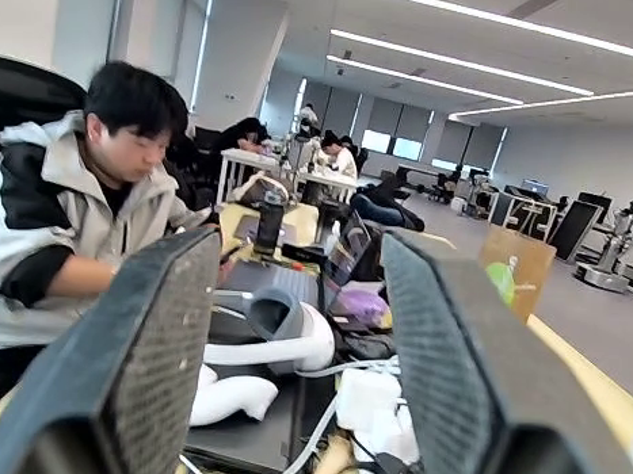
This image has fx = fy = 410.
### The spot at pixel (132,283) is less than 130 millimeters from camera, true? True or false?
true

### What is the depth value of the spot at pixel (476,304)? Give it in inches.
2.6 inches.

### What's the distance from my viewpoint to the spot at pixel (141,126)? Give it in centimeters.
Estimated at 82.0 centimeters.

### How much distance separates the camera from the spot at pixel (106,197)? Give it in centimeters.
It's 92.0 centimeters away.

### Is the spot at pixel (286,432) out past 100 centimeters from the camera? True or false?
false

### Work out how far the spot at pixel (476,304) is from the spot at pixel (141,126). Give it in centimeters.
Approximately 87.7 centimeters.

